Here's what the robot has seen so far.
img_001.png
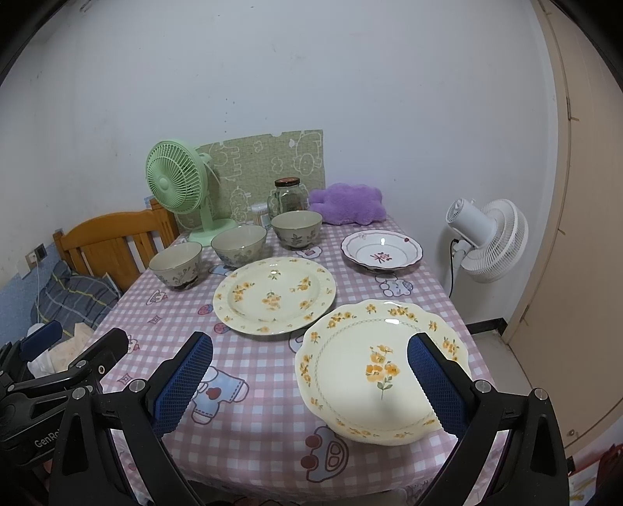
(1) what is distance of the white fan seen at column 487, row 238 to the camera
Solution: 57.3 cm
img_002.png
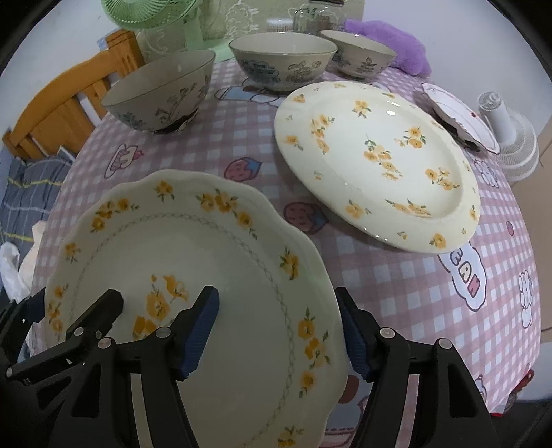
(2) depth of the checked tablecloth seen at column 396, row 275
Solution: 13.3 cm
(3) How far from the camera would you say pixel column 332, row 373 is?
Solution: 7.6 cm
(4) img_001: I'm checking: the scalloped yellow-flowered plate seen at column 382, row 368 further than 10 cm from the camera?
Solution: yes
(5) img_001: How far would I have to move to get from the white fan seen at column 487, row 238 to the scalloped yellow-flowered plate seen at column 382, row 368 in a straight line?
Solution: 57.6 cm
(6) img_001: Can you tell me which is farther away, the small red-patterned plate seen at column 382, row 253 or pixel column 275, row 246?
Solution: pixel column 275, row 246
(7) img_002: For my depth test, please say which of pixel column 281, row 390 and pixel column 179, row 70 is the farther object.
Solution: pixel column 179, row 70
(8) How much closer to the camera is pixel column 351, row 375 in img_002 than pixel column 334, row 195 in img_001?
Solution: 56.3 cm
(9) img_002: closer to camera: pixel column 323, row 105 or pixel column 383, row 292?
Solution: pixel column 383, row 292
